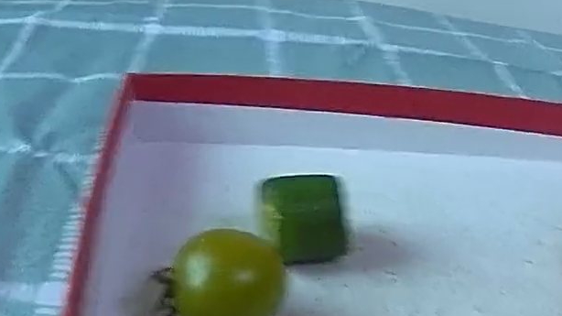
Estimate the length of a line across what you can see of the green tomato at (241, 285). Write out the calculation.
Physical span ≈ 3.3 cm
Opposite edges: (172, 285), (284, 285)
Span in pixels = 284 - 172 = 112 px
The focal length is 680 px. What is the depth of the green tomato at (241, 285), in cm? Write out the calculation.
Depth = focal length * physical span / span in pixels = 680 * 3.3 / 112 = 20.0 cm
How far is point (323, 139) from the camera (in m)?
0.337
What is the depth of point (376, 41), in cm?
53.2
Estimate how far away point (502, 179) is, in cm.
33.7
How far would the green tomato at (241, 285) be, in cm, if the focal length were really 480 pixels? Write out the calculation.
Depth = focal length * physical span / span in pixels = 480 * 3.3 / 112 = 14.1 cm
